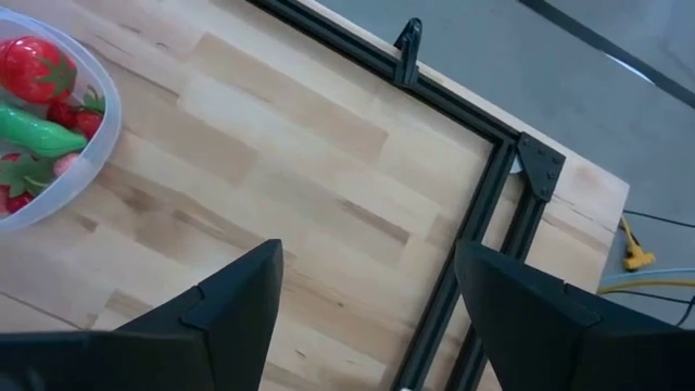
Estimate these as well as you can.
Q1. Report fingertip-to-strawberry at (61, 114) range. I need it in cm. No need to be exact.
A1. Approx. 34cm.

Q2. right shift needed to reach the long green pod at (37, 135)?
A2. No.

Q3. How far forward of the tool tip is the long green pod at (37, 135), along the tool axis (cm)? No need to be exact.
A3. Approx. 19cm.

